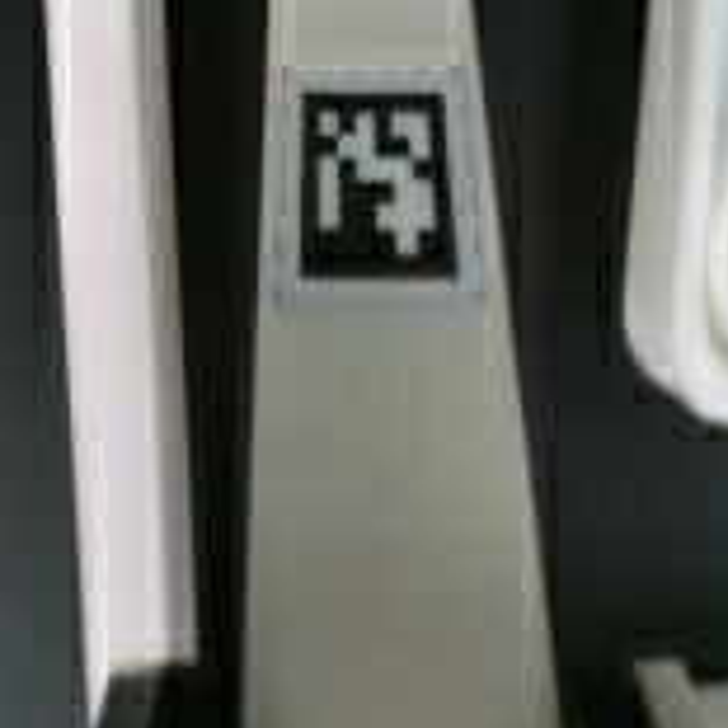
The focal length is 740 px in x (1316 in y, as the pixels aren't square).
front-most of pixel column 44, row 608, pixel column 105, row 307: Pixel column 105, row 307
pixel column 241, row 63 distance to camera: 7.9 inches
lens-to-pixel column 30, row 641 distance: 8.4 inches
